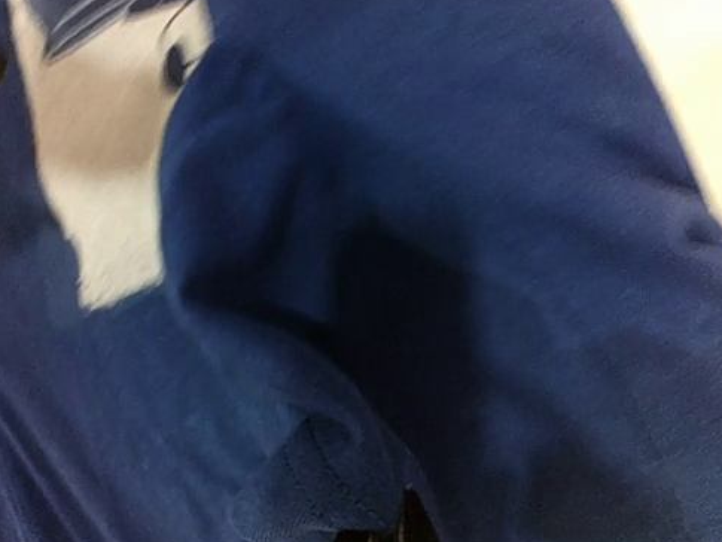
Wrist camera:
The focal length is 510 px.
- estimated depth of the surface at 630,468: 5 inches
- closer: the surface at 617,283 or the surface at 33,34: the surface at 617,283
- the surface at 503,509 depth from viewpoint: 5 inches
- excess range of the surface at 66,320 relative to the surface at 709,261: 2 inches
- line length the surface at 66,320 to the surface at 617,283: 7 inches
